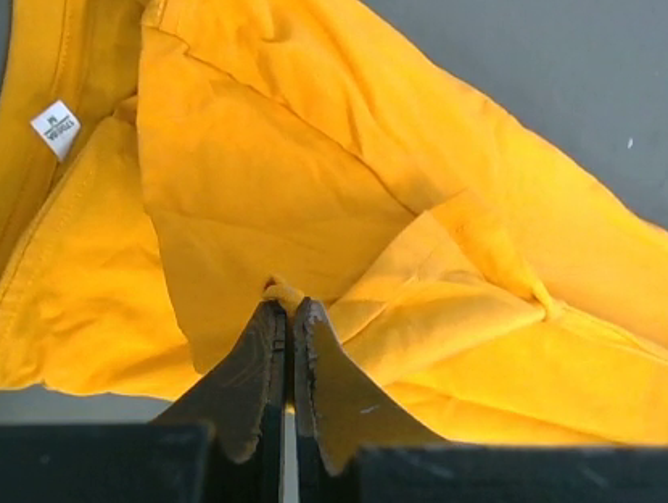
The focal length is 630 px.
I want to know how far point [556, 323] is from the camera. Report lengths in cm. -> 38.7 cm or so.
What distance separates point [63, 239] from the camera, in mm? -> Roughly 214 mm from the viewpoint.
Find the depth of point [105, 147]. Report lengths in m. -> 0.223 m, roughly.
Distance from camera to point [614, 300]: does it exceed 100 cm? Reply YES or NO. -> NO
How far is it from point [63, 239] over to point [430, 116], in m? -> Around 0.177 m, point to point.
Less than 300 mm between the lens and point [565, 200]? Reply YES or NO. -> NO
